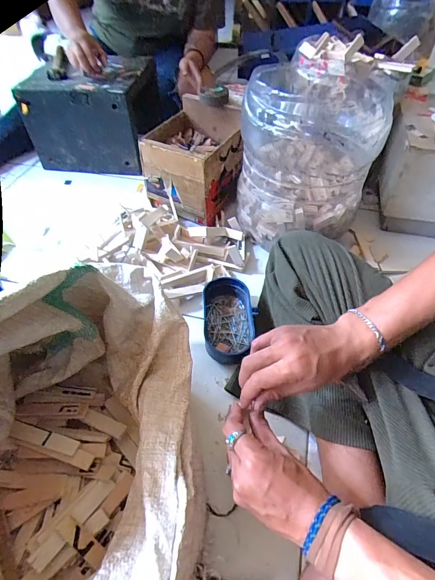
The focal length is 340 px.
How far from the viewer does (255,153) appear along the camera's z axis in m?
0.573

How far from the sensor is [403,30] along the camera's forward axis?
102.3cm

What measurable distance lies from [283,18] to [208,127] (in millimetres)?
728

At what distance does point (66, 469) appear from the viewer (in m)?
0.429

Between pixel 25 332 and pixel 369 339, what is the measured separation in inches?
14.38

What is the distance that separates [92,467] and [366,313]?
0.387m

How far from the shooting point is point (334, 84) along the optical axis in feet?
2.094

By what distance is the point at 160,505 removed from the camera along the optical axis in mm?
318

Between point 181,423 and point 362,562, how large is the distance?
0.650 ft

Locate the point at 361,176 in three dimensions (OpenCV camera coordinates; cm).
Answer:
(24.7, -19.5, 58.0)

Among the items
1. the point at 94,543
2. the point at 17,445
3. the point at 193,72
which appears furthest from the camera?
the point at 193,72

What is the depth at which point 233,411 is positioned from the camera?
384 millimetres

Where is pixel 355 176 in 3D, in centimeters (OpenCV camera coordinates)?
(23.2, -19.0, 56.7)

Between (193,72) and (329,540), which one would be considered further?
(193,72)

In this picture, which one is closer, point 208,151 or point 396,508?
point 396,508

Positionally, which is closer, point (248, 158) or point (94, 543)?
point (94, 543)

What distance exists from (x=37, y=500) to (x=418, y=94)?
39.88 inches

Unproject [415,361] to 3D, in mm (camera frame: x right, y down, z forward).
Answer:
(250, 91, 429)

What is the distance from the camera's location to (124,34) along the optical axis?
0.963 meters

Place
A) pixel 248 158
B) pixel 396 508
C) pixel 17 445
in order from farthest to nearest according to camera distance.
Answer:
pixel 248 158
pixel 17 445
pixel 396 508

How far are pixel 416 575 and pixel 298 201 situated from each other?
499mm

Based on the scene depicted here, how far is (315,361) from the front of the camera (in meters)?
0.359

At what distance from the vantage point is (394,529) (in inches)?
12.45
